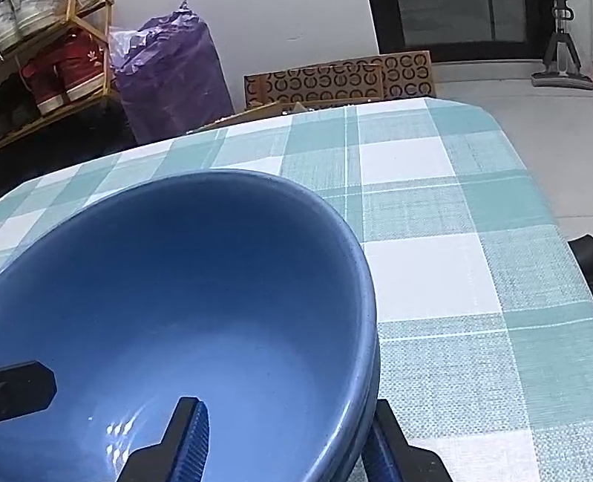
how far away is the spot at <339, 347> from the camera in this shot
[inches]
approximately 5.4 inches
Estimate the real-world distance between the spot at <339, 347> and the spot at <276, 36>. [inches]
approximately 45.0 inches
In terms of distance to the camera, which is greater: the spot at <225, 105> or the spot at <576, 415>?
the spot at <225, 105>
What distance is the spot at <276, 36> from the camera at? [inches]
approximately 44.2 inches
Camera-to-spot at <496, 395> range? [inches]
approximately 7.5 inches
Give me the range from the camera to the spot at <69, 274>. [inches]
approximately 7.4 inches
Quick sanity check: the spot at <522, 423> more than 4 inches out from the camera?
yes
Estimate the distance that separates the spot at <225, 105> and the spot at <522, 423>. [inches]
approximately 42.6 inches
